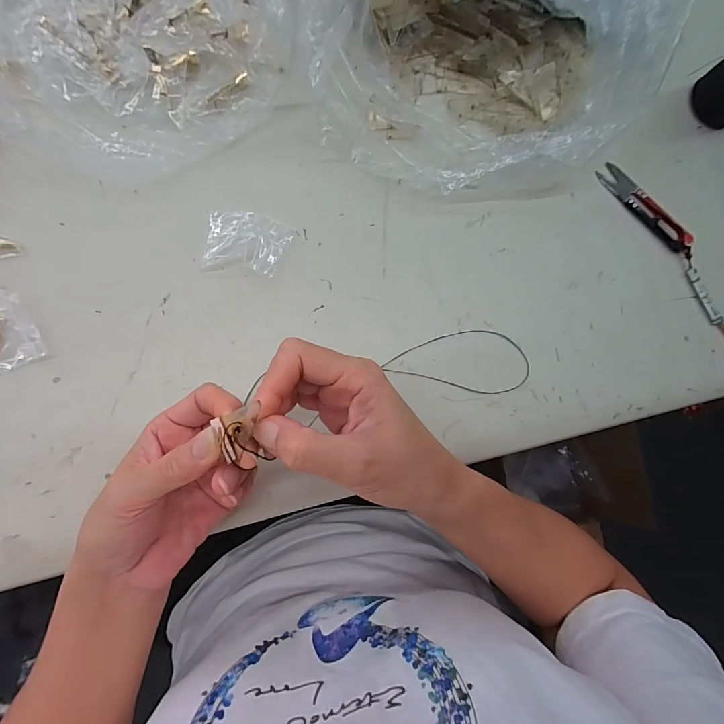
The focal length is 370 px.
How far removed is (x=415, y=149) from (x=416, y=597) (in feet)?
1.19

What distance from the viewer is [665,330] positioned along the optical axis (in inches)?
13.28

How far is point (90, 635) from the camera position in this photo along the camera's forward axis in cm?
21.8

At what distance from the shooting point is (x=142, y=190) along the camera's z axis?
0.976 ft

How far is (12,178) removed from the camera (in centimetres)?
28.6

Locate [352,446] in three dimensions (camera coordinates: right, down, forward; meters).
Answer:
(-0.005, 0.041, 0.182)

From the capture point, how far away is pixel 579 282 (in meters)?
0.33

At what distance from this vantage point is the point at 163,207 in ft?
0.98

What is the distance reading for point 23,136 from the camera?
28.7 centimetres

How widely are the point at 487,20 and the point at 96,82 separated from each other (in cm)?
33.0

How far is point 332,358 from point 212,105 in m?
0.26

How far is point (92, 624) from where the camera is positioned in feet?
0.72

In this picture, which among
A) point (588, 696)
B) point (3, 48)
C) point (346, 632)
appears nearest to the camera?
point (588, 696)

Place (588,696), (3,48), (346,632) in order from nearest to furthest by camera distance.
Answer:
(588,696) < (346,632) < (3,48)

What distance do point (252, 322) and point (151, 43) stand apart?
9.09 inches

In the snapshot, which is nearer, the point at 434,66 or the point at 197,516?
the point at 197,516

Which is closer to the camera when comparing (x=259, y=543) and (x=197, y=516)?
(x=197, y=516)

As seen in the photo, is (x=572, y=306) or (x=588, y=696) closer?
(x=588, y=696)

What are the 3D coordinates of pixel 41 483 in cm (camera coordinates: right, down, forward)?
(-22.5, 8.6, 26.4)

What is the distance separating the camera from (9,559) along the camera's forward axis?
25.7 cm

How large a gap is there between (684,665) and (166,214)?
0.47 m

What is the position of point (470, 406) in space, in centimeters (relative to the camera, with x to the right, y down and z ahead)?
(8.9, 3.7, 30.8)

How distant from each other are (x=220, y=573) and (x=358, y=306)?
0.30 m
